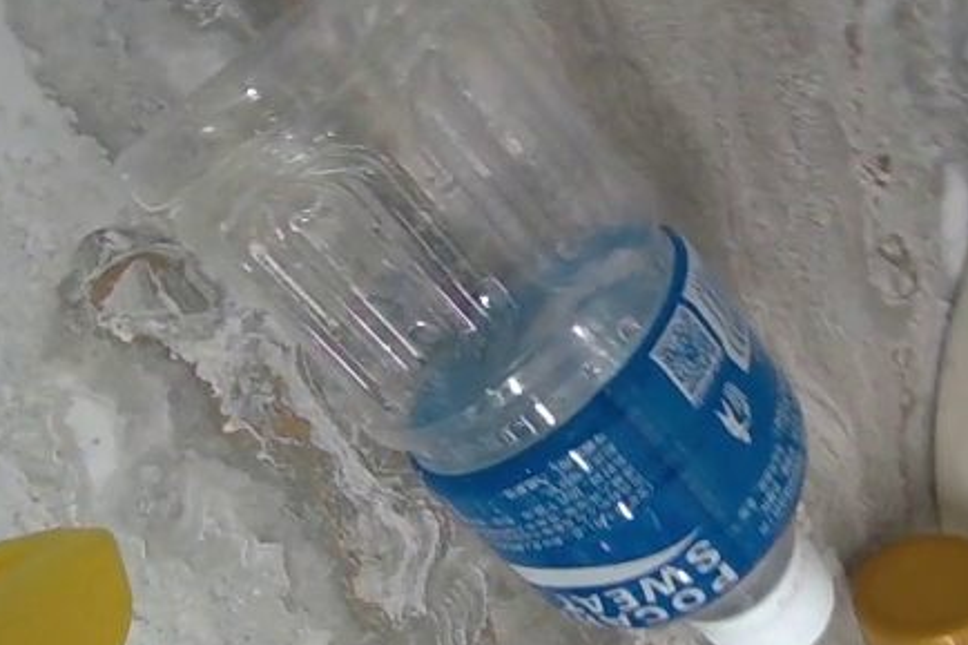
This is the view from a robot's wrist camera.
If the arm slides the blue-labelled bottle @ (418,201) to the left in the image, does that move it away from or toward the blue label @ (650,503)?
Away from.
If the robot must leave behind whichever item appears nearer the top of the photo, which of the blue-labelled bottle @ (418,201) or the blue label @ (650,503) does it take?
The blue label.
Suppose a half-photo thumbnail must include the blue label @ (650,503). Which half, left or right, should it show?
Right.
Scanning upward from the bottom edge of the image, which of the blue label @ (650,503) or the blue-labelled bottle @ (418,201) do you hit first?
The blue label.
